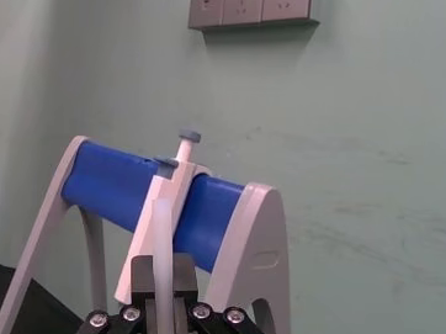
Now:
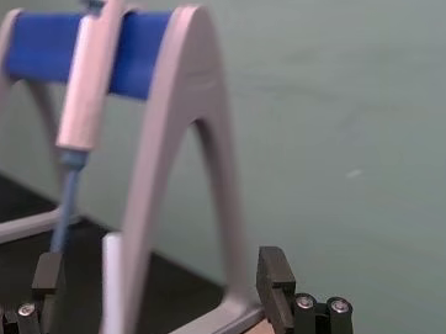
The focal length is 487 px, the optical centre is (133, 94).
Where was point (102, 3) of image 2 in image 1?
[175, 164]
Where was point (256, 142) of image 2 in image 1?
[299, 290]
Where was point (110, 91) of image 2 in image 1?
[171, 250]
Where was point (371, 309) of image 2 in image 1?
out of view
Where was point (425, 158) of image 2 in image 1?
out of view
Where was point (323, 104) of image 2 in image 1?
[374, 264]
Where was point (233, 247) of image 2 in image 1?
out of view
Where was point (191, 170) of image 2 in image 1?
hidden
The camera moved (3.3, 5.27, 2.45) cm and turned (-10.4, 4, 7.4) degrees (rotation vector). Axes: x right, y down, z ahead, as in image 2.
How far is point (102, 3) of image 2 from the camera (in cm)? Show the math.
Same point in image 1: (175, 164)
Lens distortion: small
Without the rotation = (175, 164) rotated by (10.4, -4, -7.4) degrees = (144, 72)
Parallax in y = 72 - 3 = 69 px
Pixels from centre = 72 - 94 = -22 px
Depth = (focal length · move down - pixels from centre · move ahead) / parallax = (487 · 5.27 - (-22) · 2.45) / 69 = (2566.49 - (-53.9)) / 69 = 2620.39 / 69 = 38.0 cm
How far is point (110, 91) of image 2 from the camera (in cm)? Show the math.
Same point in image 1: (171, 250)
Lens distortion: small
Without the rotation = (171, 250) rotated by (10.4, -4, -7.4) degrees = (149, 153)
Parallax in y = 153 - 91 = 62 px
Pixels from centre = 153 - 94 = 59 px
Depth = (focal length · move down - pixels from centre · move ahead) / parallax = (487 · 5.27 - 59 · 2.45) / 62 = (2566.49 - 144.55) / 62 = 2421.94 / 62 = 39.1 cm
